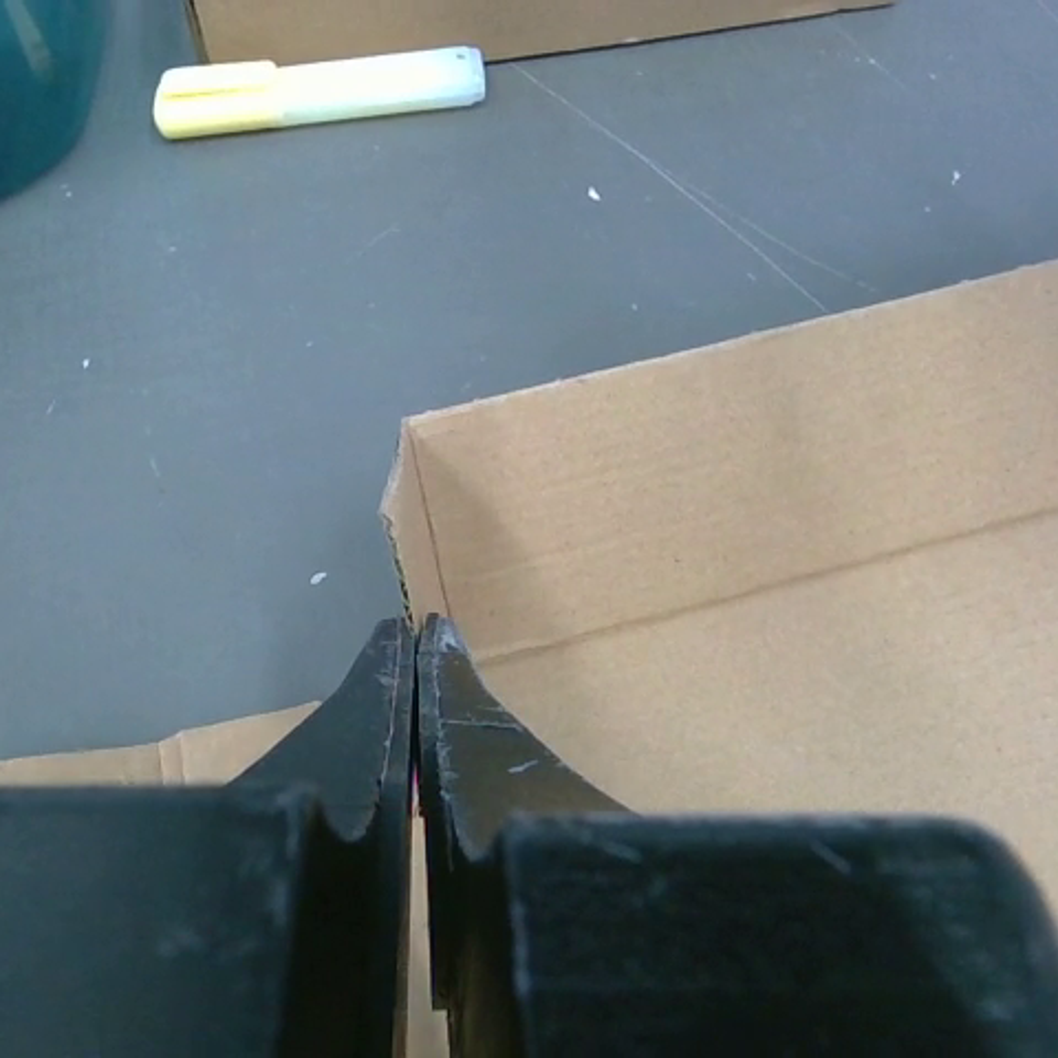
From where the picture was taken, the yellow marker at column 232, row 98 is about 12 inches away.
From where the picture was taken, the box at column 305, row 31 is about 12 inches away.
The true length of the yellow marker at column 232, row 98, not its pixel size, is 5 inches.
